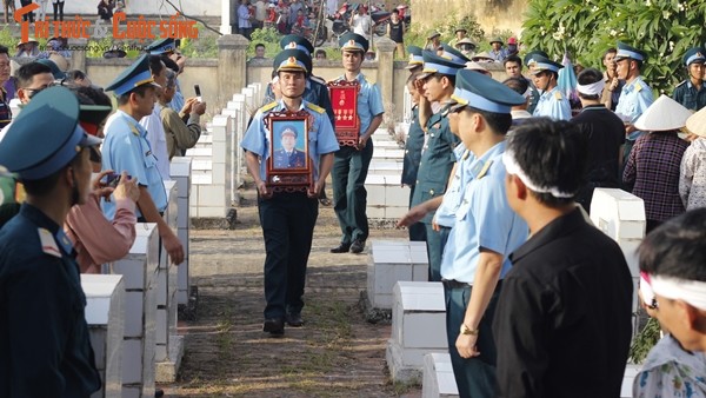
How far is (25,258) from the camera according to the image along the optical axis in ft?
13.8

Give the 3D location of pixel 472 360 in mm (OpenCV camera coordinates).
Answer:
(491, 665, 5824)

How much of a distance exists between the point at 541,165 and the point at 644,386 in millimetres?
788

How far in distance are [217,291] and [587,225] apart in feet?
23.3

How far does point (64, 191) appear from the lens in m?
4.43

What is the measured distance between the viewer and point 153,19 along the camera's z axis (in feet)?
148

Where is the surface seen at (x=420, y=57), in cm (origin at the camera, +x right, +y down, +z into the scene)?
(62, -129, 1292)

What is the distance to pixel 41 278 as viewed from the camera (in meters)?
4.19

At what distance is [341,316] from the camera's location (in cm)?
1055

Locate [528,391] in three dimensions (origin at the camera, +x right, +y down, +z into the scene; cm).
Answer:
(54, 59, 432)

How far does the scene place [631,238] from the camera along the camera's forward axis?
821 cm

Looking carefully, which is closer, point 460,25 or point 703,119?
point 703,119

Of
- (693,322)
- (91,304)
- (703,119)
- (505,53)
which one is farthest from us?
(505,53)

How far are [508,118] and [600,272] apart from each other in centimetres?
187

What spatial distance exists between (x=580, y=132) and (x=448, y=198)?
7.14 feet

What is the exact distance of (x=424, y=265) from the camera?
33.4ft

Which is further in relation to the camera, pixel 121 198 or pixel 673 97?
pixel 673 97

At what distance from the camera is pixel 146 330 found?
23.8 feet

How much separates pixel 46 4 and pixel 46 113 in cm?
4135

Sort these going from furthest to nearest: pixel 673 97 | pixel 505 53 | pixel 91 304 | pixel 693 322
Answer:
pixel 505 53 > pixel 673 97 > pixel 91 304 > pixel 693 322

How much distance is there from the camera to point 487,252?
5598 millimetres

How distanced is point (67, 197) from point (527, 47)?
52.4 ft

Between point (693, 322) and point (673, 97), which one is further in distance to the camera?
point (673, 97)
